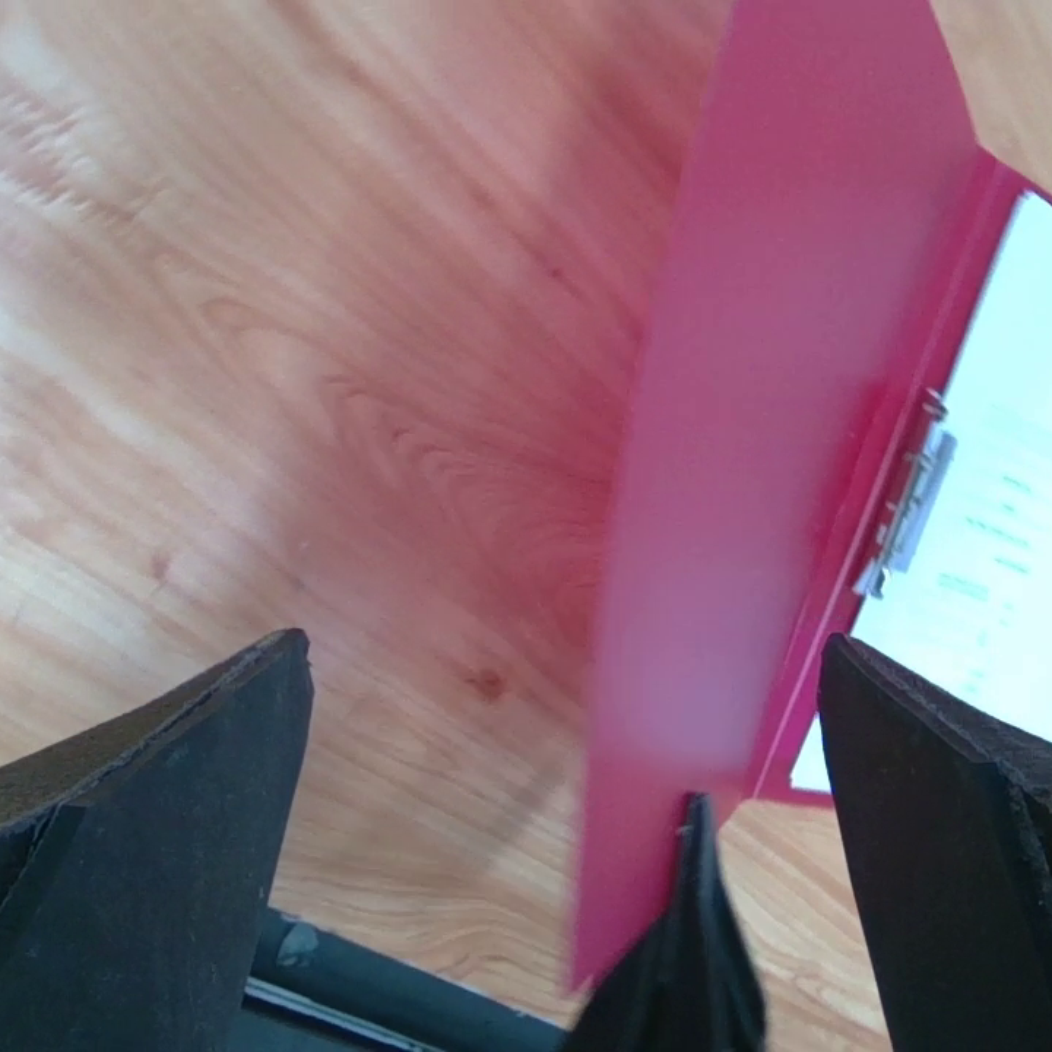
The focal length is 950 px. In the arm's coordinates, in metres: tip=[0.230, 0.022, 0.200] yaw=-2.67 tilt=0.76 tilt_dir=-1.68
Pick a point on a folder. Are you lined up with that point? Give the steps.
Folder: at (928, 385)
Going straight down, the gripper lands at: (299, 453)
Error right in the image ≈ 0.285 m
Error up in the image ≈ 0.012 m
Image right, in the arm's axes = (cos(yaw), sin(yaw)) = (cos(-2.67), sin(-2.67)) = (-0.891, -0.454)
Image up, in the arm's axes = (-sin(yaw), cos(yaw)) = (0.454, -0.891)
Move = error right · image right + error up · image up = 0.285 · (-0.891, -0.454) + 0.012 · (0.454, -0.891) = (-0.248, -0.140) m
Target = tip + move = (0.230, 0.022) + (-0.248, -0.140) = (-0.018, -0.118) m
Length of the move = √((-0.248)² + (-0.140)²) = 0.285 m
Lined up (within 0.02 m)? 0.285 ≥ 0.02, so no
